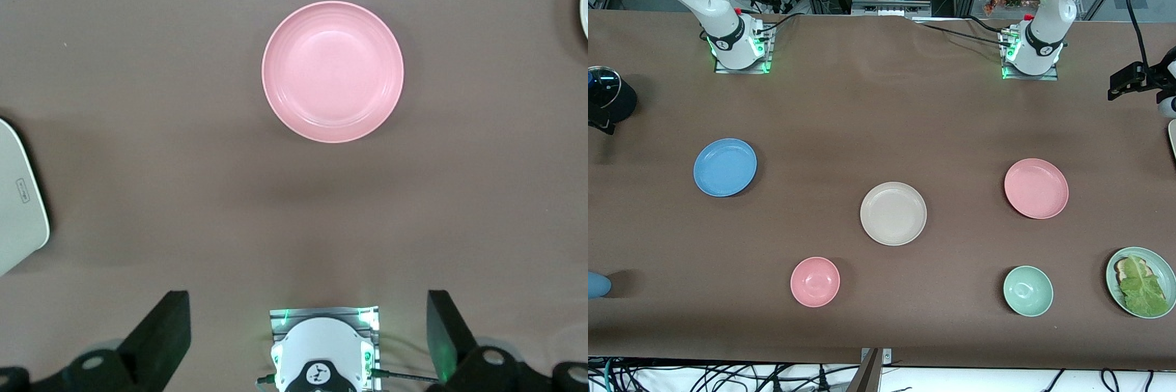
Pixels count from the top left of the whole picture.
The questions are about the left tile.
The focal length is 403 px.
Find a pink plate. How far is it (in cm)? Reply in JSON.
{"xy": [332, 71], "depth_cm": 58.2}
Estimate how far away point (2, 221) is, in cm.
54.9
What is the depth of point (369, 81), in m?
0.585
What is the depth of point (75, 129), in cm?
60.6
